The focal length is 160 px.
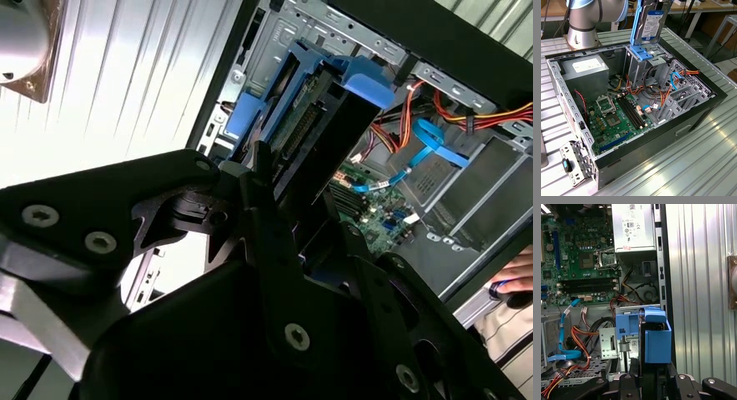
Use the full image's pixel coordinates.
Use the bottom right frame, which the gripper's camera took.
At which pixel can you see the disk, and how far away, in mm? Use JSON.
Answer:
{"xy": [654, 336], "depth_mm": 121}

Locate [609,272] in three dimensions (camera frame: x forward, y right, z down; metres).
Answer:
(0.448, -0.080, -0.080)

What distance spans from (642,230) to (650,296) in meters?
0.20

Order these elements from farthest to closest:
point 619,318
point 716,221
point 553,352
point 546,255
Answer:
point 716,221
point 546,255
point 553,352
point 619,318

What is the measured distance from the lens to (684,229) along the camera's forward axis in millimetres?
471

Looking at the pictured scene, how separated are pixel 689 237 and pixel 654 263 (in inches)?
9.02

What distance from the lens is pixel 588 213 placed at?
1.282 feet

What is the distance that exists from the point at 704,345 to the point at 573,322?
1.269 feet

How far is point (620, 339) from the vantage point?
30.7 centimetres

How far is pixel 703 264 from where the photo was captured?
1.552 feet

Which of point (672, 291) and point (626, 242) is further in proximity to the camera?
point (672, 291)

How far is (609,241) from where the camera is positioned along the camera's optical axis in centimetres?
44.3

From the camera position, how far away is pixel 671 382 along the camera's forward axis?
0.12 meters

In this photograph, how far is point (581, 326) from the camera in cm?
45.4

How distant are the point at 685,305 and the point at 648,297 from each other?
11.3 cm

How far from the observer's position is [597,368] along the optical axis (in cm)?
36.2

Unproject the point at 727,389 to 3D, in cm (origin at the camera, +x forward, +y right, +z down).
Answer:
(9.6, 5.4, 5.3)
